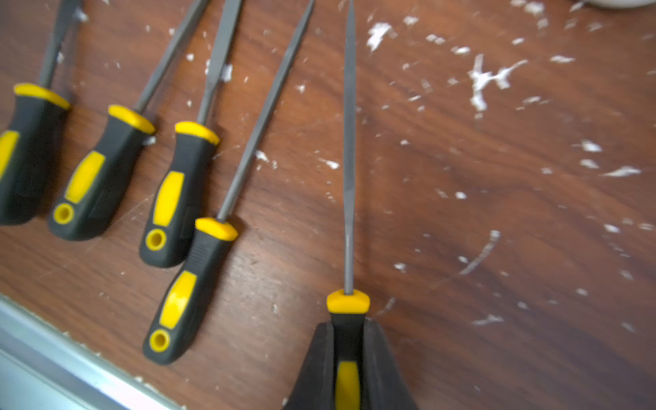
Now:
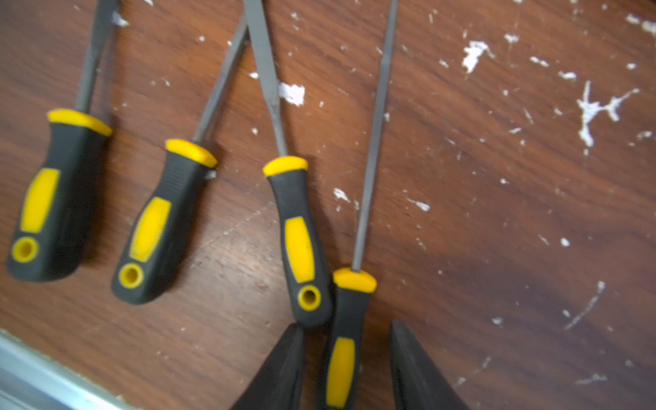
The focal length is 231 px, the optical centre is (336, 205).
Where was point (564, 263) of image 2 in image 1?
[460, 214]
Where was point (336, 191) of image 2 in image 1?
[258, 152]
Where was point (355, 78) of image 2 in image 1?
[275, 57]
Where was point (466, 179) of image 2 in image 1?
[370, 141]
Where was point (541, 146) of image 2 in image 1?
[438, 111]
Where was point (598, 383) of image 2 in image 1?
[494, 323]
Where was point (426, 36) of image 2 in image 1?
[338, 20]
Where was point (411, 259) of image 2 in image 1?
[321, 211]
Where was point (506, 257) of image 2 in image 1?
[406, 208]
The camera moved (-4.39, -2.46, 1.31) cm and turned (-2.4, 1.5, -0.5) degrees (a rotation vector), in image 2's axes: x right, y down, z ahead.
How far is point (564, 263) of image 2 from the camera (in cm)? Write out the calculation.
Same point in image 1: (460, 214)
Lens distortion: small
Without the rotation = (460, 214) rotated by (2.4, -1.5, 0.5) degrees = (452, 205)
Parallax in x = 452 − 564 = -112 px
Pixels from centre = 452 − 336 = 116 px
Depth = (focal length × move right − pixels from centre × move ahead) / parallax = (231 × (-4.39) − 116 × 1.31) / (-112) = (-1014.09 − 151.96) / (-112) = -1166.05 / (-112) = 10.4 cm
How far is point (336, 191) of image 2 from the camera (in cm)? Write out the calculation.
Same point in image 1: (258, 152)
Lens distortion: small
Without the rotation = (258, 152) rotated by (2.4, -1.5, 0.5) degrees = (251, 140)
Parallax in x = 251 − 336 = -85 px
Pixels from centre = 251 − 336 = -85 px
Depth = (focal length × move right − pixels from centre × move ahead) / parallax = (231 × (-4.39) − (-85) × 1.31) / (-85) = (-1014.09 − (-111.35)) / (-85) = -902.74 / (-85) = 10.6 cm
